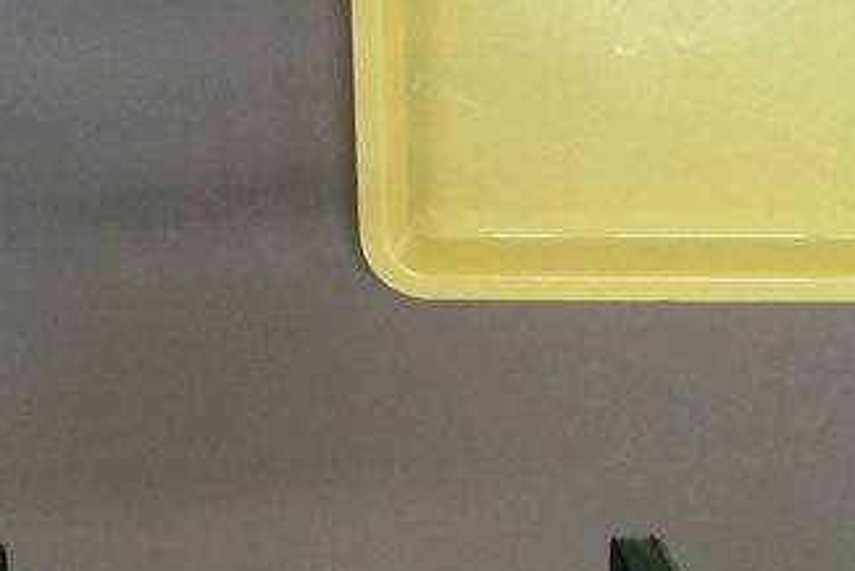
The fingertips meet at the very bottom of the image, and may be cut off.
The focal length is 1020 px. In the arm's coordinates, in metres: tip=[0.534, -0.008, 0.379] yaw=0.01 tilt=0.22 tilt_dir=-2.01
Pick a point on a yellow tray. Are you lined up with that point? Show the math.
Yellow tray: at (708, 19)
Where the gripper would land: (423, 74)
Error right in the picture ≈ 0.142 m
Error up in the picture ≈ 0.029 m
Picture right, in the arm's axes = (cos(yaw), sin(yaw)) = (cos(0.01), sin(0.01)) = (1.000, 0.010)
Picture up, in the arm's axes = (-sin(yaw), cos(yaw)) = (-0.010, 1.000)
Move = error right × picture right + error up × picture up = 0.142 × (1.000, 0.010) + 0.029 × (-0.010, 1.000) = (0.142, 0.030) m
Target = tip + move = (0.534, -0.008) + (0.142, 0.030) = (0.676, 0.022) m
Distance to move = √(0.142² + 0.030²) = 0.145 m
Lined up (within 0.02 m)? 0.145 ≥ 0.02, so no
